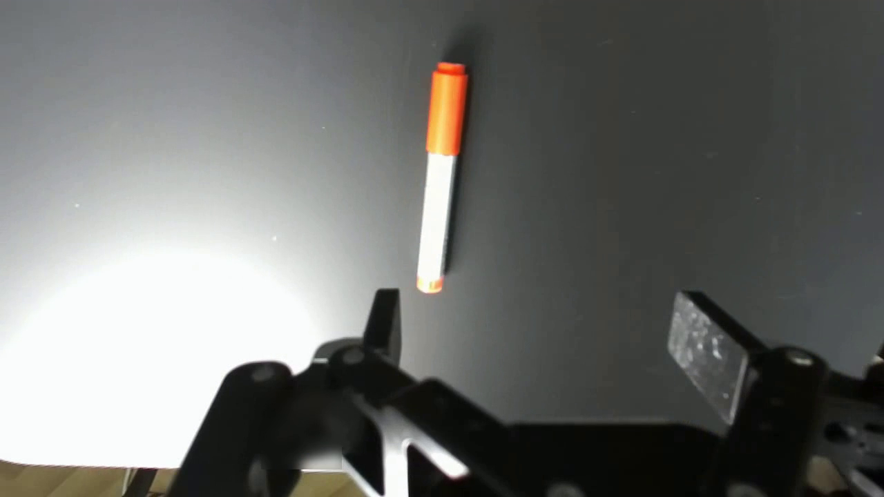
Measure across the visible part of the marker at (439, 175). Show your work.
Real size ≈ 13.8 cm
Edges: (428, 293), (451, 63)
Size in pixels = √((451 − 428)² + (293 − 63)²) = 231 px
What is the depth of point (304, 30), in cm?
26.9
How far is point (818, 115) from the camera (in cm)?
31.9
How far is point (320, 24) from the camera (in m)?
0.269
